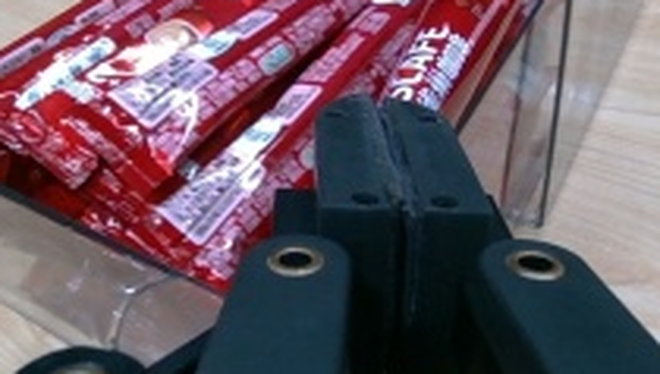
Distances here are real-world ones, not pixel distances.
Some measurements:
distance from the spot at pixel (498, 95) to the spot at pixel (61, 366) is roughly 6.0 in
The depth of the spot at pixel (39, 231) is 6.3 in.
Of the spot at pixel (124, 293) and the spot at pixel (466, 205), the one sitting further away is the spot at pixel (124, 293).
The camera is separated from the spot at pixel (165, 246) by 6.0 in.
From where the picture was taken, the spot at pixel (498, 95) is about 7.5 in away.
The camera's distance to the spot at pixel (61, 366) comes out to 2.4 in.
